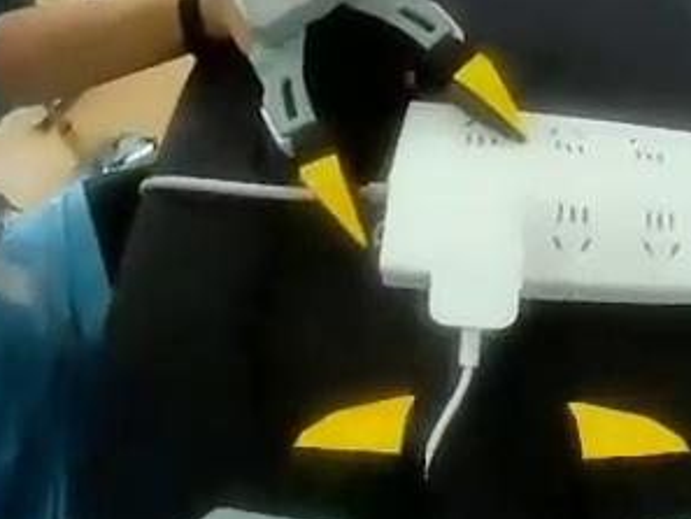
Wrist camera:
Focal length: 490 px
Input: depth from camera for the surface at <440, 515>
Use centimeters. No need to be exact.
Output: around 19 cm
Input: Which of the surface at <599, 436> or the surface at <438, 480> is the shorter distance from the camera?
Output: the surface at <599, 436>
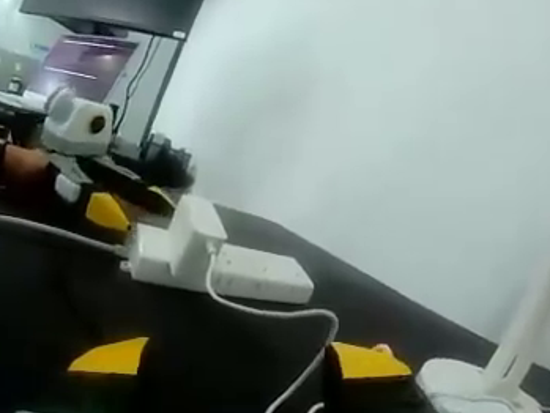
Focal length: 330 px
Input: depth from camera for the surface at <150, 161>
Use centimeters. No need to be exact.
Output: around 146 cm
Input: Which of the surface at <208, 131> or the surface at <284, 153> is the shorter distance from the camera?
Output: the surface at <284, 153>
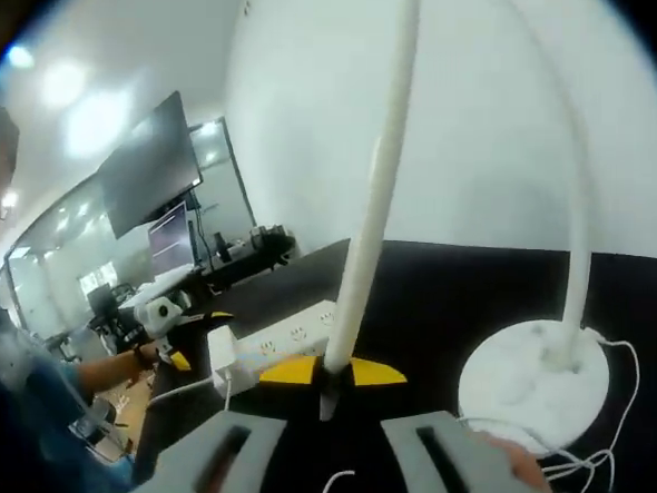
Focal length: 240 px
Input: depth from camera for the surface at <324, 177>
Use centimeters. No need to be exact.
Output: around 93 cm
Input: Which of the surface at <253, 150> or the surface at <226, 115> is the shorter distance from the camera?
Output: the surface at <253, 150>
